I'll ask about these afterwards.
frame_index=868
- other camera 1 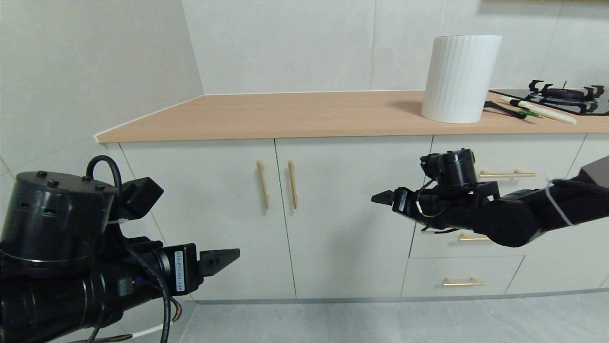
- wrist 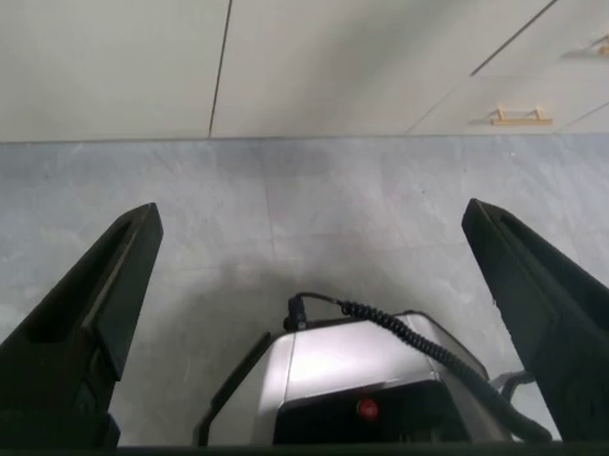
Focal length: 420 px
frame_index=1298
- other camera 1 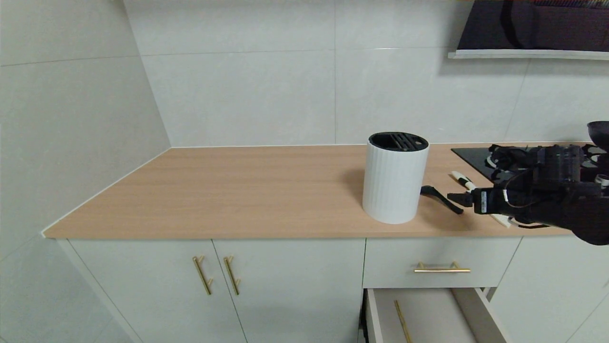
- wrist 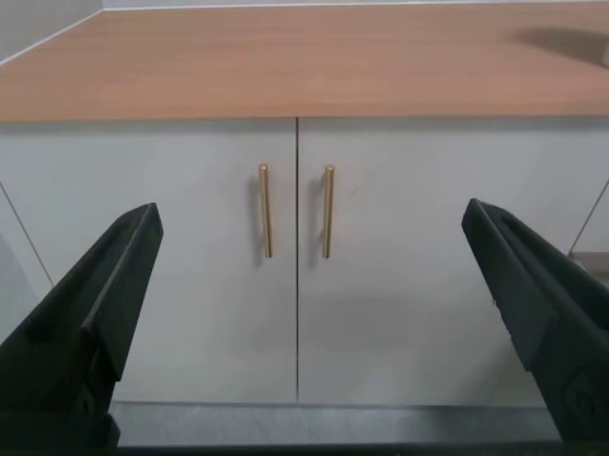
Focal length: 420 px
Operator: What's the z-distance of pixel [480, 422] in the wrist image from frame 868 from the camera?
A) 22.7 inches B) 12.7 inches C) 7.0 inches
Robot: A
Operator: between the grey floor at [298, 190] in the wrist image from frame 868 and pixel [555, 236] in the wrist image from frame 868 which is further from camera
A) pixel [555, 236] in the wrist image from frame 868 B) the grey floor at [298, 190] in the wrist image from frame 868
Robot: A
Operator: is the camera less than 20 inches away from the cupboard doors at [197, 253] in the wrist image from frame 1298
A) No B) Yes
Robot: A
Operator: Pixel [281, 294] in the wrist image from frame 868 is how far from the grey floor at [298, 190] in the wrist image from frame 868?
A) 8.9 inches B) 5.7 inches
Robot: A
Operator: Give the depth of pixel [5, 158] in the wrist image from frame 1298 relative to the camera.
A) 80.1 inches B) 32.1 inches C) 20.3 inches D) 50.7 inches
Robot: C
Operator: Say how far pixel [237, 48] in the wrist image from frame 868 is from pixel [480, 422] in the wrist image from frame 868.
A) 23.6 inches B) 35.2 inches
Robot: A
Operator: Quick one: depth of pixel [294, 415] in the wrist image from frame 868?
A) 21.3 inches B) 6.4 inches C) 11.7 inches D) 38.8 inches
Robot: A
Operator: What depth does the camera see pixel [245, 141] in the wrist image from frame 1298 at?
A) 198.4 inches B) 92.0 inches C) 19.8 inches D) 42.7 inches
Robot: C
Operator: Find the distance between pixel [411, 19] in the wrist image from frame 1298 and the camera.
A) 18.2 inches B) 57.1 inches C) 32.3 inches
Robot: C
